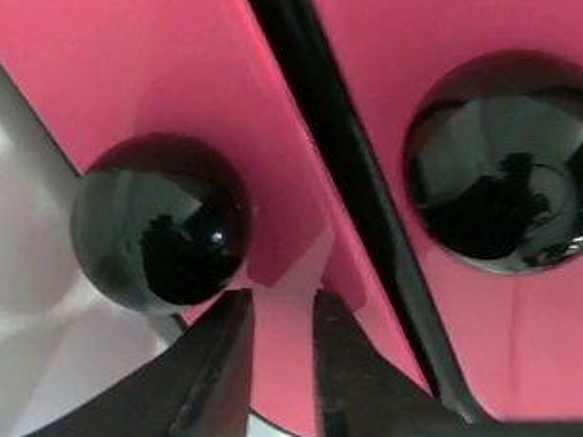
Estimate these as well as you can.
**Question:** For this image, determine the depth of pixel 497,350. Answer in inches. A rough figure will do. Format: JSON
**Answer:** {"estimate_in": 6}

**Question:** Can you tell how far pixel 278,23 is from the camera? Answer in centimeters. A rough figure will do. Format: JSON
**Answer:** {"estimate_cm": 11}

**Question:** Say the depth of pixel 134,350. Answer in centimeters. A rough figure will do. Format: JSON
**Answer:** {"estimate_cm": 17}

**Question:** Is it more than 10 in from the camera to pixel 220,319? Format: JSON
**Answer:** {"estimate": false}

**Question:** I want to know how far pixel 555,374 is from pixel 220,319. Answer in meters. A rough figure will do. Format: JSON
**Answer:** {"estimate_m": 0.07}

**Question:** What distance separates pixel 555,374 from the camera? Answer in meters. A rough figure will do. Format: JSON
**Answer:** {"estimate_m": 0.15}

